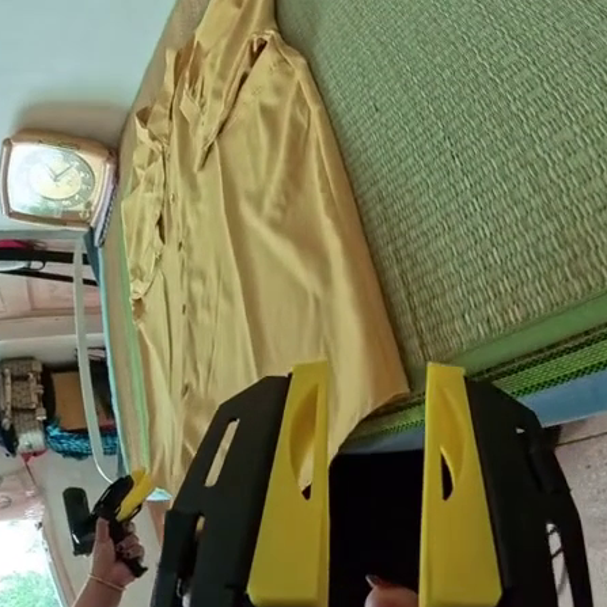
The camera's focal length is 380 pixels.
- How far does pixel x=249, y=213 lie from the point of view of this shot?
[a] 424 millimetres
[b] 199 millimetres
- a
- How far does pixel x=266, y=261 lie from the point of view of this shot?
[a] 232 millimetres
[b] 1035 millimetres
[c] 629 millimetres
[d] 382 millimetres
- d
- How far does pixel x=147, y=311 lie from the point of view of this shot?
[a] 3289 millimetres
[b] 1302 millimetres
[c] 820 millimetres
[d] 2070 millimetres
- c
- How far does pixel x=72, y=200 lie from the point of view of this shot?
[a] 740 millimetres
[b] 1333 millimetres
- b
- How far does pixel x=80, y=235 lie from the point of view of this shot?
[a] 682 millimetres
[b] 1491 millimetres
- b
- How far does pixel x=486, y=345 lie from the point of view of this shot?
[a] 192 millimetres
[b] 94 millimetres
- a
